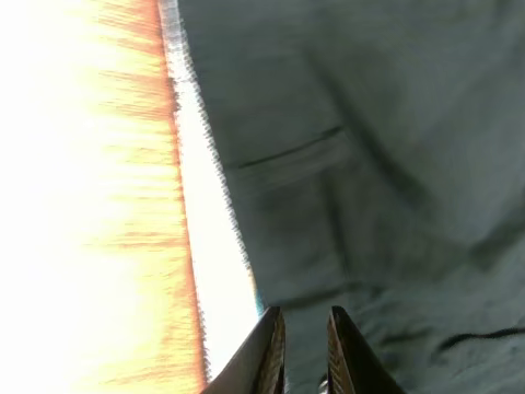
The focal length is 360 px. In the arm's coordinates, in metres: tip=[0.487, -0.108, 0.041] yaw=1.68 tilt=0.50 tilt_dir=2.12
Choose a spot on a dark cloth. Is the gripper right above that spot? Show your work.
Dark cloth: at (452, 164)
Spot straight below the gripper: (254, 260)
Gap right in the picture ≈ 0.101 m
Gap up in the picture ≈ 0.030 m
Picture right, in the arm's axes = (cos(yaw), sin(yaw)) = (cos(1.68), sin(1.68)) = (-0.109, 0.994)
Picture up, in the arm's axes = (-sin(yaw), cos(yaw)) = (-0.994, -0.109)
Move = gap right · picture right + gap up · picture up = 0.101 · (-0.109, 0.994) + 0.030 · (-0.994, -0.109) = (-0.041, 0.097) m
Target = tip + move = (0.487, -0.108) + (-0.041, 0.097) = (0.446, -0.011) m
Distance to move = √((-0.041)² + 0.097²) = 0.105 m
Lined up (within 0.02 m)? 0.105 ≥ 0.02, so no
